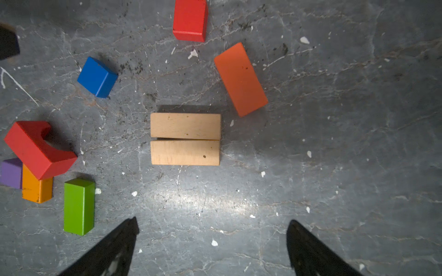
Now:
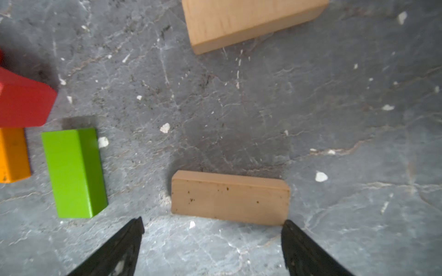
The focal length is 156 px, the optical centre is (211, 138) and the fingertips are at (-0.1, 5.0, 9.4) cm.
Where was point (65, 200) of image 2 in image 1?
[69, 221]
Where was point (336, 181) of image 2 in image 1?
[222, 248]
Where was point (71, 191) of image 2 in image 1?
[75, 216]
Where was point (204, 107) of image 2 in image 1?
[158, 188]
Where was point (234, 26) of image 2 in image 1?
[173, 162]
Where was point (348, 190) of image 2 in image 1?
[228, 254]
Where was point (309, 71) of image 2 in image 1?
[215, 186]
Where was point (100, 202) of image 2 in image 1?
[89, 225]
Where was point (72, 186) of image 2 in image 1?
[75, 214]
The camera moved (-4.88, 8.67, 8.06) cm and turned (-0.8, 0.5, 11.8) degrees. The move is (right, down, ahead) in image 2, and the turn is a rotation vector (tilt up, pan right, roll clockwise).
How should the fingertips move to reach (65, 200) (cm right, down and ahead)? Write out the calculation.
Same point in image 1: (69, 221)
Lens distortion: small, but non-square pixels can throw off triangulation
Depth by eye: about 11.1 cm
Right of the camera: about -10.5 cm
Down from the camera: about 4.2 cm
From the fingertips = (right, down, depth) - fingertips = (-10.5, 4.2, 11.1) - (-0.1, 5.0, 9.4) = (-10.4, -0.8, 1.7) cm
Would the fingertips close on that exact spot? no
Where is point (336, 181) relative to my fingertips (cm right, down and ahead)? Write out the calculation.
Same point in image 1: (222, 248)
Lens distortion: small
Corrected for the turn = (222, 248) rotated by (0.8, -0.5, -11.8) degrees = (242, 240)
Disparity in x = 242 - 336 = -94 px
Pixels from centre = 242 - 211 = 31 px
Depth = (focal length * move right - pixels from centre * move ahead) / disparity = (156 * (-4.88) - 31 * 8.06) / (-94) = (-761.28 - 249.86) / (-94) = -1011.14 / (-94) = 10.8 cm
Right of the camera: about 8.7 cm
Down from the camera: about 2.8 cm
From the fingertips = (right, down, depth) - fingertips = (8.7, 2.8, 10.8) - (-0.1, 5.0, 9.4) = (8.8, -2.2, 1.4) cm
Would the fingertips close on that exact spot? no
